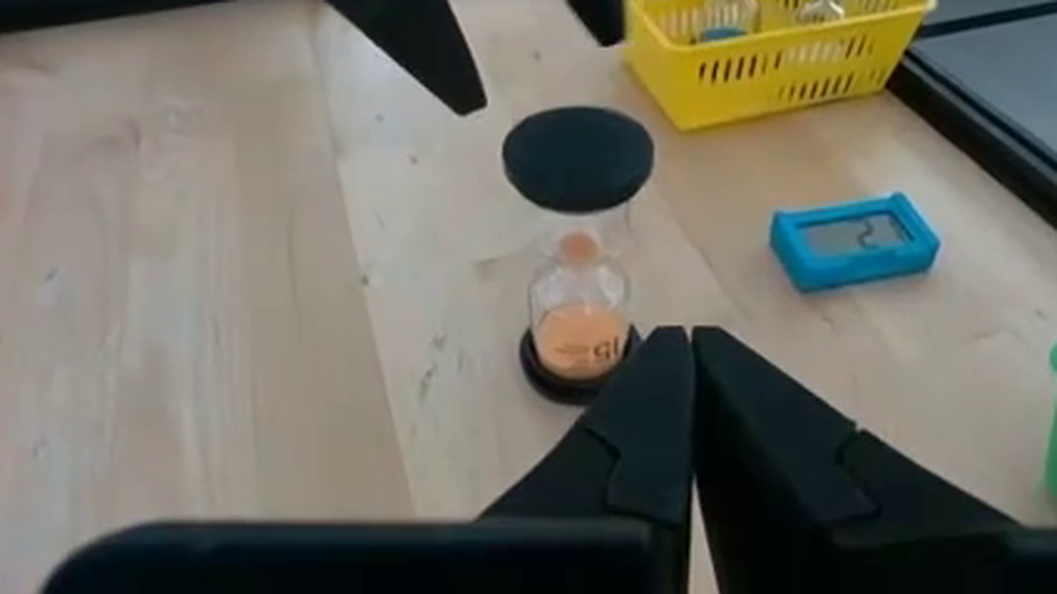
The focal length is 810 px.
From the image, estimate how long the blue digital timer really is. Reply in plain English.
Maybe 66 millimeters.

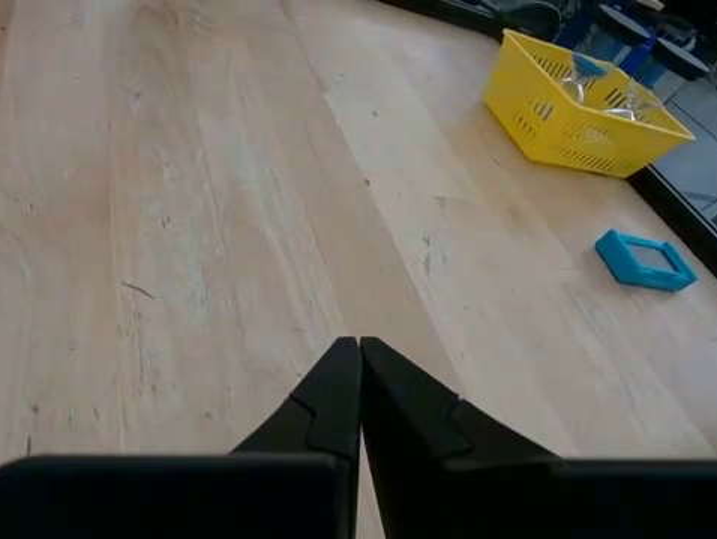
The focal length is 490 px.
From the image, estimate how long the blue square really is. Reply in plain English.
Maybe 71 millimeters.

